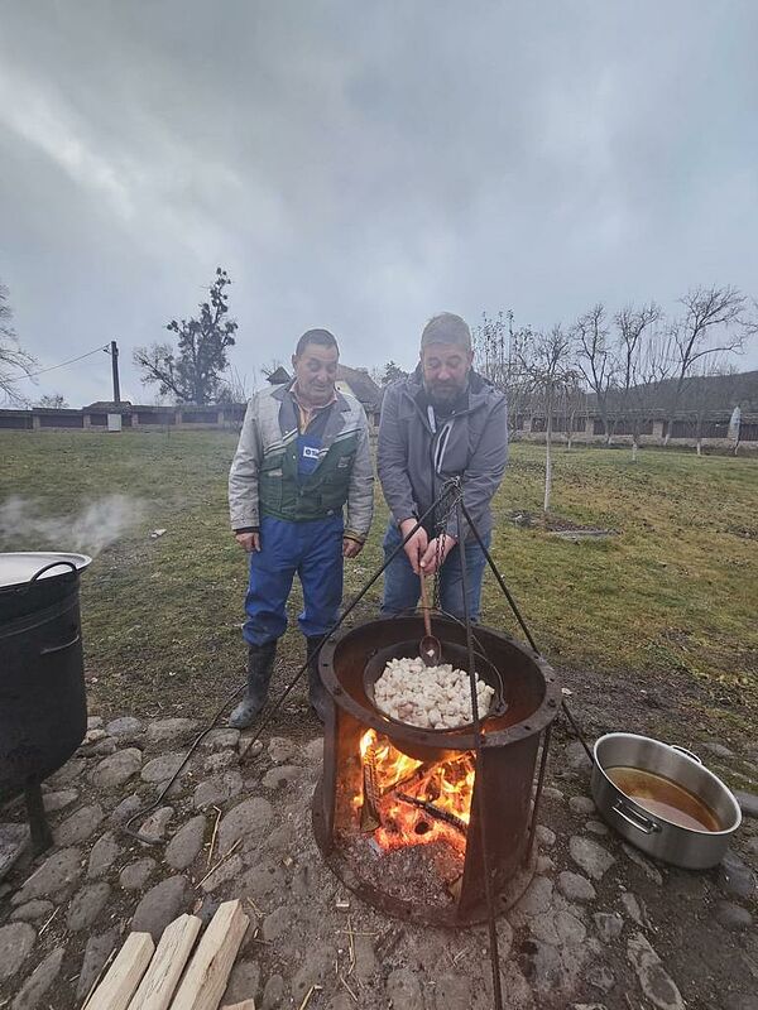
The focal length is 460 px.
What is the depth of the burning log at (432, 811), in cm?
204.0
